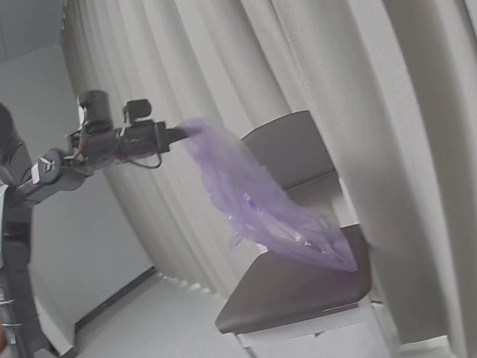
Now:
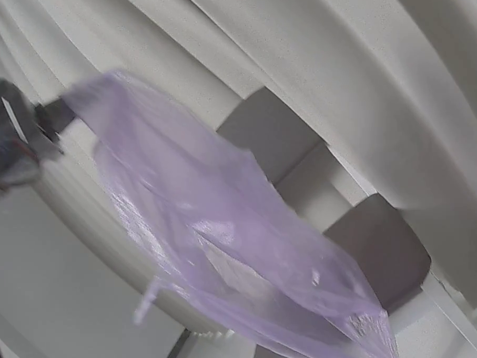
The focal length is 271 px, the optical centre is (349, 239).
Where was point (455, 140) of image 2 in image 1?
[426, 213]
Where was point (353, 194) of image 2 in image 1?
[344, 218]
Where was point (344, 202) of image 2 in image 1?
[336, 221]
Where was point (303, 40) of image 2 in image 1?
[349, 100]
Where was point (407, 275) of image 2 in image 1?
[350, 291]
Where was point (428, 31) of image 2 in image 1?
[429, 139]
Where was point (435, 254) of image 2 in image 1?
[383, 288]
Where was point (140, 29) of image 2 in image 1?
[233, 15]
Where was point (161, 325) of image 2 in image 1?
[133, 254]
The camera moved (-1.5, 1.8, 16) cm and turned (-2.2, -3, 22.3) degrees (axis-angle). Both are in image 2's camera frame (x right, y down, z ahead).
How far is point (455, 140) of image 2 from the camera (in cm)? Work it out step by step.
Match in image 1: (426, 213)
Lens distortion: too large to triangulate
Depth ≈ 42.5 cm
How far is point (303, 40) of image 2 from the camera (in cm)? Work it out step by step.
Match in image 1: (349, 100)
Lens distortion: too large to triangulate
Depth ≈ 37.0 cm
